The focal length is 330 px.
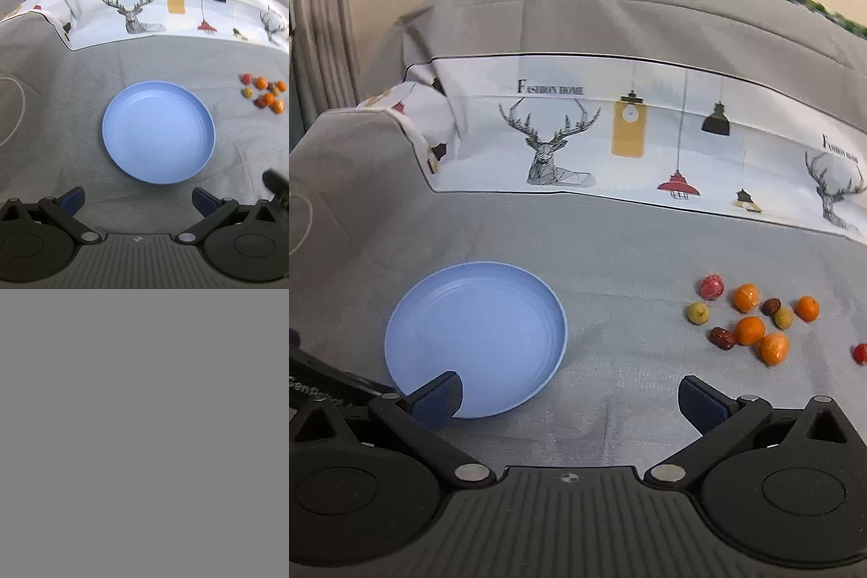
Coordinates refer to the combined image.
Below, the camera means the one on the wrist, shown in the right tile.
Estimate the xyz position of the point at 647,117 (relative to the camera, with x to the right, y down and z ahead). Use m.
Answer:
(0.132, -0.324, 0.561)

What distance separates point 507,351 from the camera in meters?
0.343

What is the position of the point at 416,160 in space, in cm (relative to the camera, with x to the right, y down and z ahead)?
(-27.4, -22.3, 49.3)

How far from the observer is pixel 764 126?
51.4cm

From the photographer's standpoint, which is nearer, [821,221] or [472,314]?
[472,314]

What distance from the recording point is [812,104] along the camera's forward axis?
1.515 ft

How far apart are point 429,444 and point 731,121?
2.192ft

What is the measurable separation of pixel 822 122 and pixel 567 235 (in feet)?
1.890

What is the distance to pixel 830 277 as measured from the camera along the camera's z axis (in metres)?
0.447

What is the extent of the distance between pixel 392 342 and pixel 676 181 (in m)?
0.536

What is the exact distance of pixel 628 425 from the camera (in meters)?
0.297

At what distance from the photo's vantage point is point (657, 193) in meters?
0.570

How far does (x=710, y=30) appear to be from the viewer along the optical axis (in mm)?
436

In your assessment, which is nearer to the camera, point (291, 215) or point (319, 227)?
point (291, 215)

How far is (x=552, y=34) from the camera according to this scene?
492mm

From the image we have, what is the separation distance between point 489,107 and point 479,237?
0.947ft

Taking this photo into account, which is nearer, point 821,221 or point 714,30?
point 714,30
